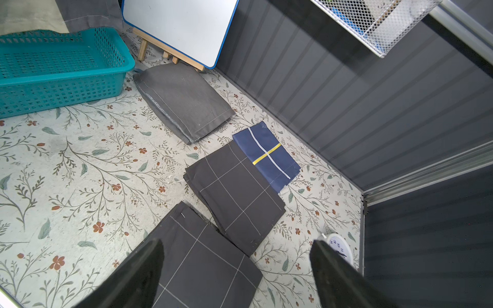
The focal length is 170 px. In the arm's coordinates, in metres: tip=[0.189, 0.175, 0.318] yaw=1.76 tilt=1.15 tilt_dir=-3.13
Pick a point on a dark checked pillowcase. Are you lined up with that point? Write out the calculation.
Dark checked pillowcase: at (202, 266)
Going straight down, the gripper lands at: (178, 278)
Offset right in the image ≈ 0.039 m
Offset up in the image ≈ 0.018 m
Image right, in the arm's axes = (cos(yaw), sin(yaw)) = (cos(1.76), sin(1.76)) = (-0.188, 0.982)
Image up, in the arm's axes = (-sin(yaw), cos(yaw)) = (-0.982, -0.188)
Move = offset right × image right + offset up × image up = 0.039 × (-0.188, 0.982) + 0.018 × (-0.982, -0.188) = (-0.025, 0.035) m
Goal = tip + move = (0.189, 0.175) + (-0.025, 0.035) = (0.164, 0.210) m
Distance to move = √((-0.025)² + 0.035²) = 0.043 m
Lined up (within 0.02 m)? 0.043 ≥ 0.02, so no
